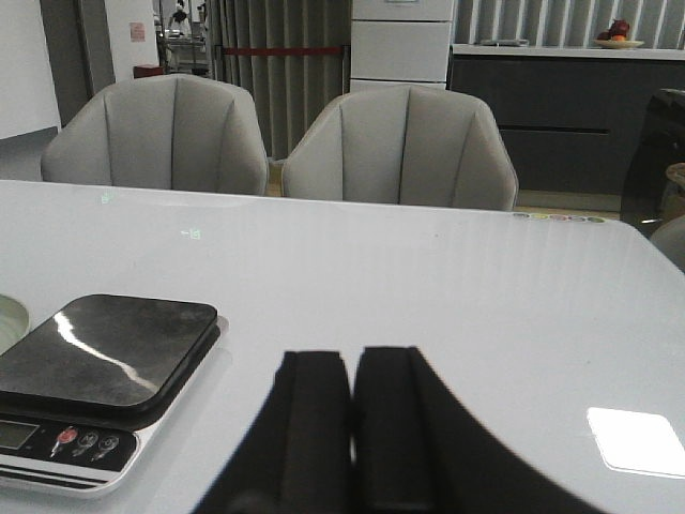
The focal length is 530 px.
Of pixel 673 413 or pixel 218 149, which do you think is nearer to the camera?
pixel 673 413

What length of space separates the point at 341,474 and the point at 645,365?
0.496 m

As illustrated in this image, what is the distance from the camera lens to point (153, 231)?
29.89 inches

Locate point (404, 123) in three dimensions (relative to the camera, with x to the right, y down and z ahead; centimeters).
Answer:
(14.6, -27.2, 118.9)

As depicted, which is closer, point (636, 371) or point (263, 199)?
point (636, 371)

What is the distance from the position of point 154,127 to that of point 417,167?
617mm

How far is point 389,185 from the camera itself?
1.199 meters

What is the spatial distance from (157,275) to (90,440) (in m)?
0.305

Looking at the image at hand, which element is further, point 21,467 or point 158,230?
point 158,230

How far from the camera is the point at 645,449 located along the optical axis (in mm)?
383

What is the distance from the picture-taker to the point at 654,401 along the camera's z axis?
1.428ft

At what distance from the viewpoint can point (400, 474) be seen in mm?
76

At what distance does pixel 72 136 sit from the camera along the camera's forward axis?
1.167 metres

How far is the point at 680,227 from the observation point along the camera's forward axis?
0.747 m

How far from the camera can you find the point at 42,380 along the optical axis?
1.224 ft

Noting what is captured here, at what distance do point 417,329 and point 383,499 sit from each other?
18.22 inches

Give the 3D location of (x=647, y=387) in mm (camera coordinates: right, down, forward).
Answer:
(262, 121, 452)

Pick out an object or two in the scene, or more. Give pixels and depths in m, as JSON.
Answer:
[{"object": "scale", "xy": [102, 349], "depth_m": 0.409}]
